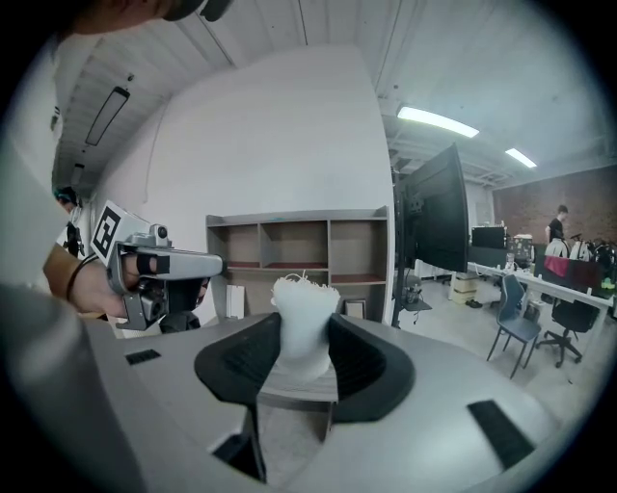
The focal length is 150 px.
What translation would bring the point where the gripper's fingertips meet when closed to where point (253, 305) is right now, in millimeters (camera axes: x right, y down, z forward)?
(-353, 325, 712)

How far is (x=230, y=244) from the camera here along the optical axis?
80.0 centimetres

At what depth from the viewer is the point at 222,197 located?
2.564 ft

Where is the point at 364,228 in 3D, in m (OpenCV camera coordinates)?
(0.274, -0.081, 0.718)

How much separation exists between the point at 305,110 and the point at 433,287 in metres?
3.968

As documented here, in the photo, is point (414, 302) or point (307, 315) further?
point (414, 302)

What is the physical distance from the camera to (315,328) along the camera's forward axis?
10.1 centimetres

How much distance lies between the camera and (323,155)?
71.1cm

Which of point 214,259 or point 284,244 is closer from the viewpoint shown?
point 214,259

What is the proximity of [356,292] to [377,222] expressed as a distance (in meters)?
0.384

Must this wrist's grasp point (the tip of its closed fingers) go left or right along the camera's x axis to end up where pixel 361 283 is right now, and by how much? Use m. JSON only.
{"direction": "right", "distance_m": 0.226}

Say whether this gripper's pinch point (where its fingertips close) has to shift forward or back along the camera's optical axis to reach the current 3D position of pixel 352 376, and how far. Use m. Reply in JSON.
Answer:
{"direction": "back", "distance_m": 0.033}

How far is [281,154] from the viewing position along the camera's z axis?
731mm

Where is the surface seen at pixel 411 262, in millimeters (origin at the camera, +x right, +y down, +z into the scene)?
(2476, 447, 3183)

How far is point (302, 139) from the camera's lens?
2.339 ft

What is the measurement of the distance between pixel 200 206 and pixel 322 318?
1.065m

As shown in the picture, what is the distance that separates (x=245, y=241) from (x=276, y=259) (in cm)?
21.2

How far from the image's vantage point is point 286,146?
72.4 centimetres

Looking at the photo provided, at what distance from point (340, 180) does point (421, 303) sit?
120.1cm

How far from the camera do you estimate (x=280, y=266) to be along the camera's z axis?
0.695 meters

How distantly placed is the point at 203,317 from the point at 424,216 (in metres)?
1.783

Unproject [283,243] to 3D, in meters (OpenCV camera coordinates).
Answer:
(-0.148, -0.007, 0.768)

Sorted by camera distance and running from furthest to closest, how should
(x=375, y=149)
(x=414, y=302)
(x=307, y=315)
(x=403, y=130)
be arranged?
1. (x=403, y=130)
2. (x=414, y=302)
3. (x=375, y=149)
4. (x=307, y=315)

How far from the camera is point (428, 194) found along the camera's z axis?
0.812 metres

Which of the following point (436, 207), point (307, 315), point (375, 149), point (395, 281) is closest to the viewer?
point (307, 315)

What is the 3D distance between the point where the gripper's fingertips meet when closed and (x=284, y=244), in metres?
0.677

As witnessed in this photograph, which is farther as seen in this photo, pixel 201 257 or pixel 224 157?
pixel 224 157
